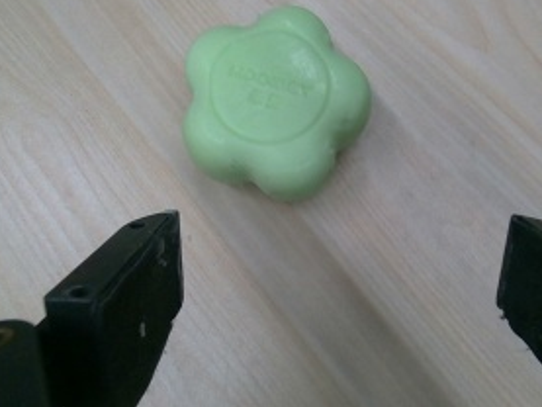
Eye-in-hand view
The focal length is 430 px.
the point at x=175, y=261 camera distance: 8.9 cm.
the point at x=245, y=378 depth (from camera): 15.6 cm.
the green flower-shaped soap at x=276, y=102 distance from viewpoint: 13.3 cm.
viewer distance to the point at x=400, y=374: 15.1 cm.
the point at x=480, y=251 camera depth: 15.4 cm.
